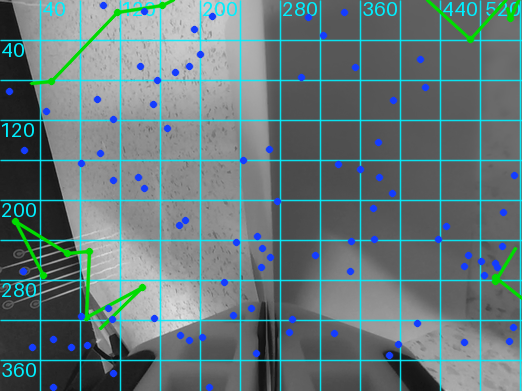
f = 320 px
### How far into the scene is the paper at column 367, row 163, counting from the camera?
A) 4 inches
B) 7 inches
A

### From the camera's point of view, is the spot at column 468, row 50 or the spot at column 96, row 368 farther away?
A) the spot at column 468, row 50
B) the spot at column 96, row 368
B

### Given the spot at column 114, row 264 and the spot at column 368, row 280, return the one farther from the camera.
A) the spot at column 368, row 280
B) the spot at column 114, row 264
B

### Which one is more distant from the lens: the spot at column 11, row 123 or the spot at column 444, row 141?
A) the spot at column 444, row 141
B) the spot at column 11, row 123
B

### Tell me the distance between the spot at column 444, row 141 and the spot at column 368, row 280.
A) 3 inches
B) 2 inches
B

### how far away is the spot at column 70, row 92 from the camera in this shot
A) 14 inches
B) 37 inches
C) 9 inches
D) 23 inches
A

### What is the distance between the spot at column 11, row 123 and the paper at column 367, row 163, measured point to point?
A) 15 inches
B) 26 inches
B

